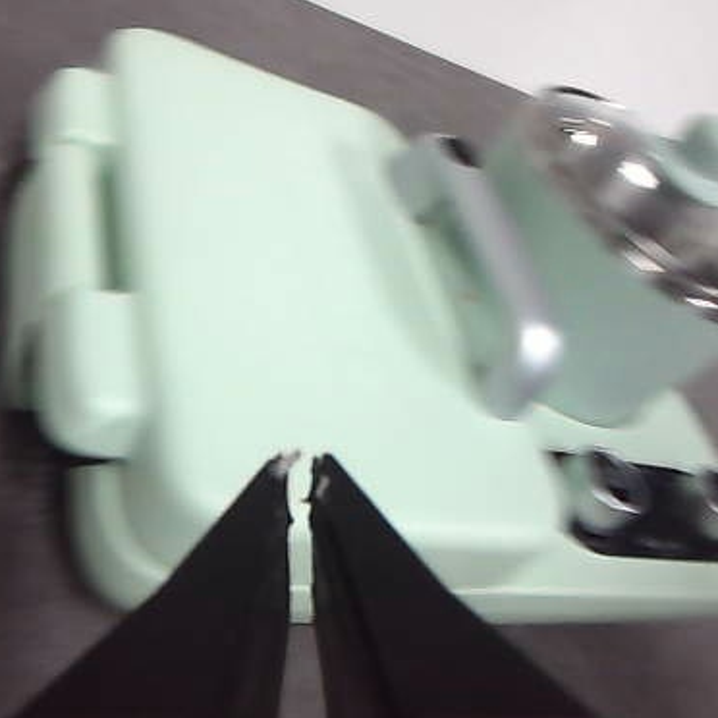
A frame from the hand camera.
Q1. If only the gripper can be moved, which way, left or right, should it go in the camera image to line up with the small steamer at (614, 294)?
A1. right

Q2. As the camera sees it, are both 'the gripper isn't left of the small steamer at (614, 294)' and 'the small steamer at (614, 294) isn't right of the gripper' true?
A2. no

